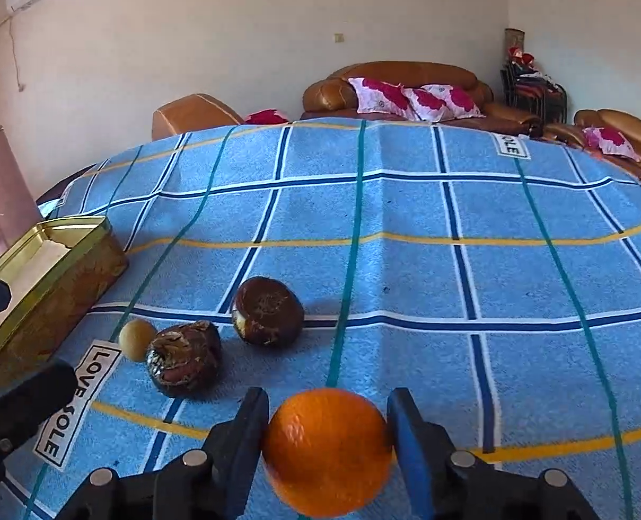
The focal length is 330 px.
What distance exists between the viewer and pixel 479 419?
4.82 inches

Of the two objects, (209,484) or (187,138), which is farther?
(187,138)

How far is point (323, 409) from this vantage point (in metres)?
0.090

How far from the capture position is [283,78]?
236.2 cm

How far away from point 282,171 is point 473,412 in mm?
263

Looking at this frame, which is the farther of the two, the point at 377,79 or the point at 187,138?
the point at 377,79

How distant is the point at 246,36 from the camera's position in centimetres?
204.7

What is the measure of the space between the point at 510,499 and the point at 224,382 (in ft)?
0.469

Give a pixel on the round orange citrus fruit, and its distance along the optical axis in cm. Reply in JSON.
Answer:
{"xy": [328, 453], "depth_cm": 8.1}

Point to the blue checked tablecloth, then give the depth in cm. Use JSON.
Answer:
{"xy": [428, 292], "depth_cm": 19.3}

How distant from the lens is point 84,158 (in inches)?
75.40

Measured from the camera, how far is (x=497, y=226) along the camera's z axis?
0.751 feet

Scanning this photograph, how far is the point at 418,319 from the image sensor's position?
176 millimetres

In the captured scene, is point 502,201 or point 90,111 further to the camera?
point 90,111

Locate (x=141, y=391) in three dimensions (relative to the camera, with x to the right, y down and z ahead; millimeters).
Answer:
(-103, 71, 154)

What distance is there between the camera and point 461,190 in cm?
26.1

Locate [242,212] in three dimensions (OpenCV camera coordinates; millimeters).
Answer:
(-72, -46, 295)

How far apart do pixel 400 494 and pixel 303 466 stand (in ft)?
0.174

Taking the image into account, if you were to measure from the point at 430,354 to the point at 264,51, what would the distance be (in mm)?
2700
